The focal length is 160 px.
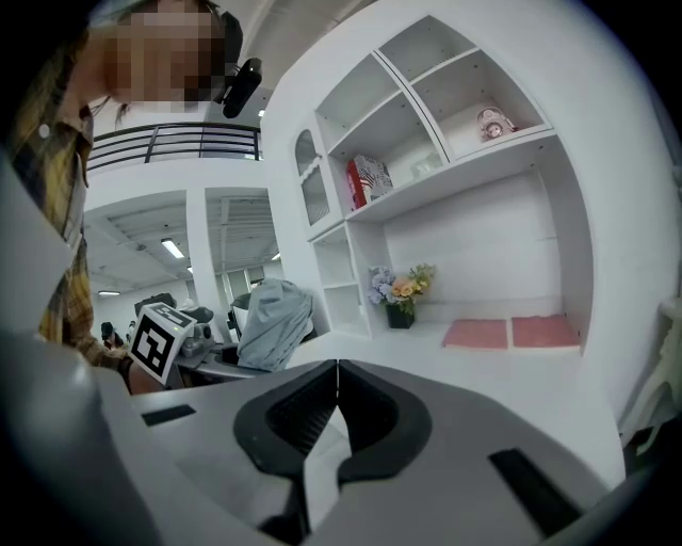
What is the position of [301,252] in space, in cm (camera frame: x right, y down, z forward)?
(-35.7, -21.5, 137.7)

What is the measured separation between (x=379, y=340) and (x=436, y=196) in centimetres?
59.1

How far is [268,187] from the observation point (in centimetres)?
177.2

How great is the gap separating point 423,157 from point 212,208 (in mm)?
2667

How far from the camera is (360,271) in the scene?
624 millimetres

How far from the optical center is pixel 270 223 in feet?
10.201

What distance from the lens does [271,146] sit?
5.069ft

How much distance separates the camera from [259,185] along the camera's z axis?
5.748 feet

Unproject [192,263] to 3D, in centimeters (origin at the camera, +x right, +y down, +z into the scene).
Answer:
(-147.4, -12.6, 124.6)

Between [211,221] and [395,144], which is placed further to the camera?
[211,221]

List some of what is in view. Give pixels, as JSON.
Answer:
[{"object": "umbrella", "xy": [271, 320]}]

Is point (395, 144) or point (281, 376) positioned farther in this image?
point (395, 144)

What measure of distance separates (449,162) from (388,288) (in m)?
0.432

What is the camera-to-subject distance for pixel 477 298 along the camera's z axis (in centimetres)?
49.7

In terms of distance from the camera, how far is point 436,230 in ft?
1.892

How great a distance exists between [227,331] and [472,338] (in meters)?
1.892

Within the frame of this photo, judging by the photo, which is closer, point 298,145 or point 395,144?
point 395,144

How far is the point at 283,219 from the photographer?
155.1 centimetres
